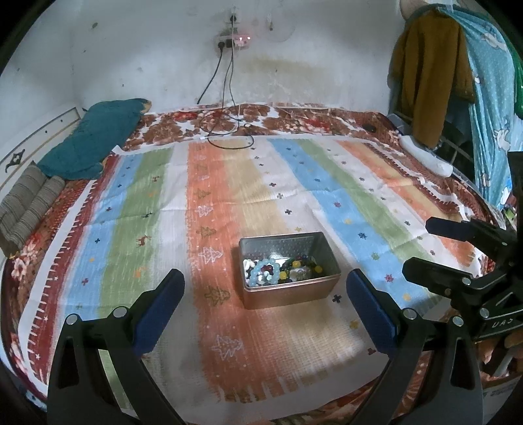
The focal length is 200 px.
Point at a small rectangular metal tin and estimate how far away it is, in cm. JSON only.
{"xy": [291, 296], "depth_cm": 27.4}
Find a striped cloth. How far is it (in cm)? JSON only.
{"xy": [229, 196], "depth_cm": 49.2}
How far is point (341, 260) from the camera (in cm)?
36.2
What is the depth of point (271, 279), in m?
0.319
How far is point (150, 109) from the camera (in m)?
0.876
